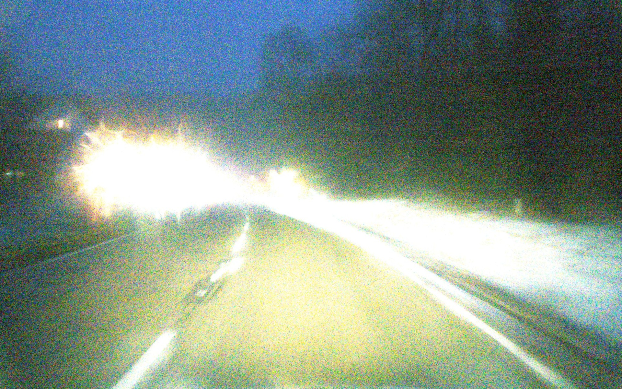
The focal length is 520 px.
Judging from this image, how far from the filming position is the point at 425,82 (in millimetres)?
24220

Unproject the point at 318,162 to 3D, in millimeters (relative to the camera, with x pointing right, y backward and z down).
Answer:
(263, -51655, -2724)

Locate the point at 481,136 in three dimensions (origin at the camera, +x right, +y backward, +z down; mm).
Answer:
(6170, -19556, -1957)

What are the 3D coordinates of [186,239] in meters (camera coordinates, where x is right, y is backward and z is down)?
(-3.86, -15.60, 1.37)

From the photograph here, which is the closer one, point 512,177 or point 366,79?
point 512,177

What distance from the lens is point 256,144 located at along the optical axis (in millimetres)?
57051

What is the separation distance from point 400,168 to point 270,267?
74.2 feet

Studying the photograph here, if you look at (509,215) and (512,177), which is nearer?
(509,215)

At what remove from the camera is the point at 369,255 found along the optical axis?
1289 cm

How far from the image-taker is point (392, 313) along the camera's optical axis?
674cm

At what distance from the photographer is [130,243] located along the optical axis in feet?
47.1

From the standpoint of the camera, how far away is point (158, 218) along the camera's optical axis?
2353cm

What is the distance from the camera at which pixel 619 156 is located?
1149cm

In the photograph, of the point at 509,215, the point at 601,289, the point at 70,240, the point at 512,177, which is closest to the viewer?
the point at 601,289

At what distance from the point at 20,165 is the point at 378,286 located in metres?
21.8

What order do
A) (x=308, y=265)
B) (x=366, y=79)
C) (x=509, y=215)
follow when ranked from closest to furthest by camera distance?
(x=308, y=265) < (x=509, y=215) < (x=366, y=79)

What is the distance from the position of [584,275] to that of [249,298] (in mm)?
5402

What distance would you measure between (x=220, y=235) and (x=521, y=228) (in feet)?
30.2

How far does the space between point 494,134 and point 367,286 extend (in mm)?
12344

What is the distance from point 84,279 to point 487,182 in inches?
565

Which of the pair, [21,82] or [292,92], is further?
[292,92]

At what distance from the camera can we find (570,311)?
23.8ft

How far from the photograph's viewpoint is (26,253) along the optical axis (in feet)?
34.7
